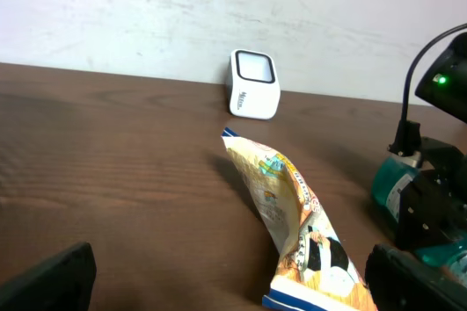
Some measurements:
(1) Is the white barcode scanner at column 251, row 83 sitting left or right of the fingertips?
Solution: right
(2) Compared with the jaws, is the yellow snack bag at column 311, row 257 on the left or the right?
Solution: right
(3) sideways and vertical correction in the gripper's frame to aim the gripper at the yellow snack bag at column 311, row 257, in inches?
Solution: right by 2.5 inches and down by 3.5 inches
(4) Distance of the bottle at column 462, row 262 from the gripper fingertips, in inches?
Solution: ~12.0 inches
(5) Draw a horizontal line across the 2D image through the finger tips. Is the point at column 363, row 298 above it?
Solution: no
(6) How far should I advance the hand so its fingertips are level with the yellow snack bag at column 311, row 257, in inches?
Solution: ~3.5 inches
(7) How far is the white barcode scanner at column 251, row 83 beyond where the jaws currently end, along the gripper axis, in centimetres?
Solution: ~42.6 centimetres
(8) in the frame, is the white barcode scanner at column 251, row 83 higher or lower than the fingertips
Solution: higher
